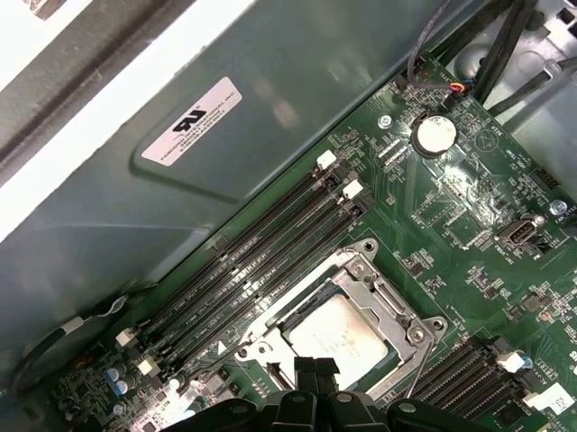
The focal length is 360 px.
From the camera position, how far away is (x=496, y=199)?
18.9 centimetres

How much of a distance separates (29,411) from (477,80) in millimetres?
296

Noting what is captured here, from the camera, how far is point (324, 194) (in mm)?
195

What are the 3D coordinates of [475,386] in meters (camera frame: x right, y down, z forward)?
(0.098, 0.086, 0.183)

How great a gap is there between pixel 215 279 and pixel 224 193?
60 millimetres

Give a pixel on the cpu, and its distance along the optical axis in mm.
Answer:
(338, 337), 190 mm

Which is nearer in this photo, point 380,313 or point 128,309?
point 380,313

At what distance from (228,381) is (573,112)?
9.72 inches

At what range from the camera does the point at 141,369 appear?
19.3 cm

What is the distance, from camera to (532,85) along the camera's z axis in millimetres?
202

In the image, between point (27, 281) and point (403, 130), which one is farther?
point (403, 130)

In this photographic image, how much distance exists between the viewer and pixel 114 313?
207 mm

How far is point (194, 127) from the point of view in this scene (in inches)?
3.85

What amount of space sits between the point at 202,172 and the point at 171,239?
0.057 meters

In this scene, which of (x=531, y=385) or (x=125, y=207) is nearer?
(x=125, y=207)

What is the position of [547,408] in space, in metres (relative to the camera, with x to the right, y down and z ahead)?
(0.135, 0.097, 0.183)

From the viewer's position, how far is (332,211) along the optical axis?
0.643ft

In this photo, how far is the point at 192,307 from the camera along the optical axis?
0.205m
